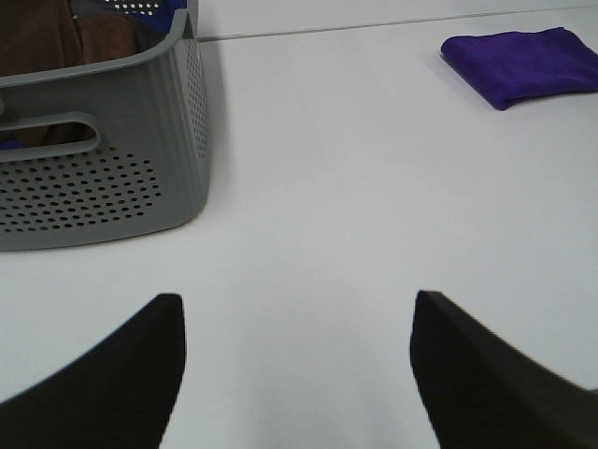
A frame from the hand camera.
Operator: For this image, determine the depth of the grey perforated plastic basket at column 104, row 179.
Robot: Approx. 38.3 cm
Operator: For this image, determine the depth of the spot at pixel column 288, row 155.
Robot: Approx. 52.8 cm
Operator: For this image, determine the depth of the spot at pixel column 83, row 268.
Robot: Approx. 43.0 cm
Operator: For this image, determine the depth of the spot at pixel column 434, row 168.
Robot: Approx. 51.0 cm
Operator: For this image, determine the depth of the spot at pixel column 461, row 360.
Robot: Approx. 9.1 cm
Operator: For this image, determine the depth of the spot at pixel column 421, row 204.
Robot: Approx. 47.5 cm
